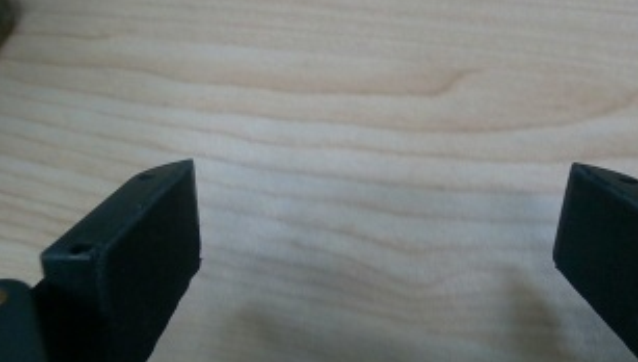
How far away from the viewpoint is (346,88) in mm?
147

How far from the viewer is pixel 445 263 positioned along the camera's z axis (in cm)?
11.3

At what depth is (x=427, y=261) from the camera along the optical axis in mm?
114

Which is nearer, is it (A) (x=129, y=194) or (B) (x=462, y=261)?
(A) (x=129, y=194)

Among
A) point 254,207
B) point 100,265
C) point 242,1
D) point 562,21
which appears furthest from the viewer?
point 242,1

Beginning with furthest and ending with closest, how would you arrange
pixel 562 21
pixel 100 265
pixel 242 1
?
pixel 242 1
pixel 562 21
pixel 100 265

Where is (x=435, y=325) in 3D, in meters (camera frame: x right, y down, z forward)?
(0.027, 0.034, 0.106)

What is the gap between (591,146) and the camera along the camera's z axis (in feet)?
0.414

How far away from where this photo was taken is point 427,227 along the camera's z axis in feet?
0.389

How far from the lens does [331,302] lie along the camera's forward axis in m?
0.111

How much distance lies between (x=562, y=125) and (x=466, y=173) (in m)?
0.034

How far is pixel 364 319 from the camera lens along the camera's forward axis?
4.25 inches

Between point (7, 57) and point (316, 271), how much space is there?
14.9 cm

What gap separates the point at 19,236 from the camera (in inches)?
5.13

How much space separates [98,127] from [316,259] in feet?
0.285

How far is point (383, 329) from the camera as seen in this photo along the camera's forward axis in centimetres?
10.6

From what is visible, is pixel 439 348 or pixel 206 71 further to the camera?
pixel 206 71

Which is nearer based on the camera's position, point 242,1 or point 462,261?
point 462,261

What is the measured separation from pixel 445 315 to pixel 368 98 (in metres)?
0.070

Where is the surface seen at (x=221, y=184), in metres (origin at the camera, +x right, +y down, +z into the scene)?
(-0.028, 0.001, 0.132)

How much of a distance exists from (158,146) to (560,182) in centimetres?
11.8

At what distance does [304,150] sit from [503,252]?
0.203 feet

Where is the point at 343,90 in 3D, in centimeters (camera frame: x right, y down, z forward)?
(0.8, -3.0, 14.6)
